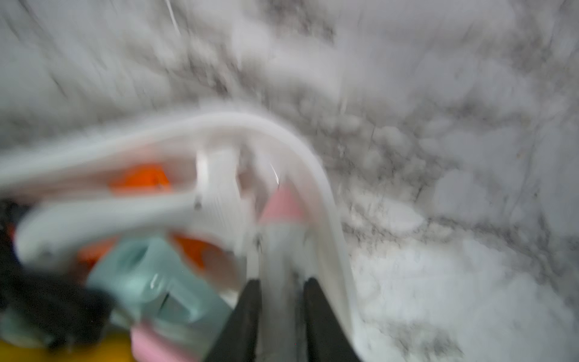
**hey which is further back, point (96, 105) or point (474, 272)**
Point (474, 272)

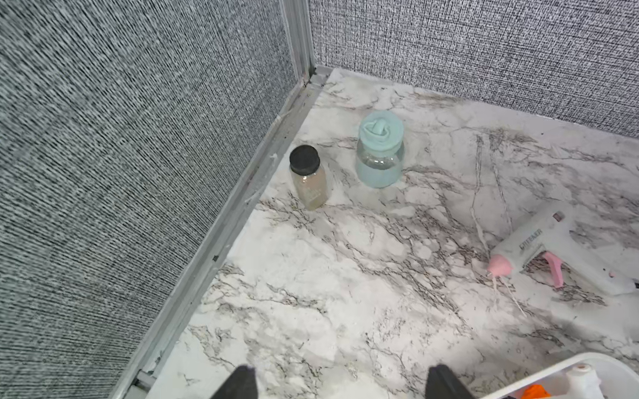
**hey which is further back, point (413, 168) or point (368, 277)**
Point (413, 168)

